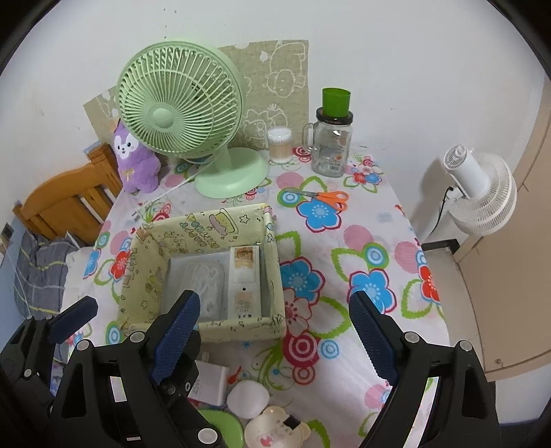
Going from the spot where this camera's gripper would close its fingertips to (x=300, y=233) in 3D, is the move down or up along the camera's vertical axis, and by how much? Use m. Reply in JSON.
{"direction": "up", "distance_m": 0.040}

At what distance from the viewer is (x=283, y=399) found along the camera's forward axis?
0.211m

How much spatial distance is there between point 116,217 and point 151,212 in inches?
4.74

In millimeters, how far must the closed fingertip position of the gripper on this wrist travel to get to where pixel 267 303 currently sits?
152

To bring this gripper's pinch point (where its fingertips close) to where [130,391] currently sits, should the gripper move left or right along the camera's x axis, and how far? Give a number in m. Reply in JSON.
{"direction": "left", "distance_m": 0.046}

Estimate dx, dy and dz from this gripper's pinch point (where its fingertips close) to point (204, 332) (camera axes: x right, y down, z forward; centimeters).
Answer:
(-6.9, 5.7, 5.4)

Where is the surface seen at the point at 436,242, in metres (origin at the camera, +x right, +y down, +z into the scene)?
(1.009, 0.039, 1.042)

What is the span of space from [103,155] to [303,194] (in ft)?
1.832

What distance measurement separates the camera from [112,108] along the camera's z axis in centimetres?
35.5

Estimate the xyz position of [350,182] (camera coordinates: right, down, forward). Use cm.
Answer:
(16.4, -11.5, 42.6)

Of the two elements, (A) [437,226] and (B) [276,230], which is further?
(A) [437,226]

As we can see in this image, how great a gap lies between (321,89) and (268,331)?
49.3cm

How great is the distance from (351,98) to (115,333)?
27.69 inches

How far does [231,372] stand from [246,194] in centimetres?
32.4

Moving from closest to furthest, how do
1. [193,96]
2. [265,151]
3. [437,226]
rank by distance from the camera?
[193,96] < [265,151] < [437,226]

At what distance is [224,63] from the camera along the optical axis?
192mm

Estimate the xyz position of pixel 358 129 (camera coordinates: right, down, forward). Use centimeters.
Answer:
(22.5, -28.4, 48.5)

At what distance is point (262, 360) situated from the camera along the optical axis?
245 mm

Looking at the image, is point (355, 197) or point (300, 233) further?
point (355, 197)

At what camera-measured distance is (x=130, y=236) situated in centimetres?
39.1

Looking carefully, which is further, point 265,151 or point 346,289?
point 265,151

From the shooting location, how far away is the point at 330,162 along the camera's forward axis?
40.0 centimetres

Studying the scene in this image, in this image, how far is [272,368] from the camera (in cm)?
23.8

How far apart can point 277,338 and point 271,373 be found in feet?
0.161

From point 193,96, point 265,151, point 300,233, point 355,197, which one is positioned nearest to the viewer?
point 193,96

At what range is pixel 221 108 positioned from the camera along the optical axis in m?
0.241

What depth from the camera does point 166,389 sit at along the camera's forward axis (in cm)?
6.4
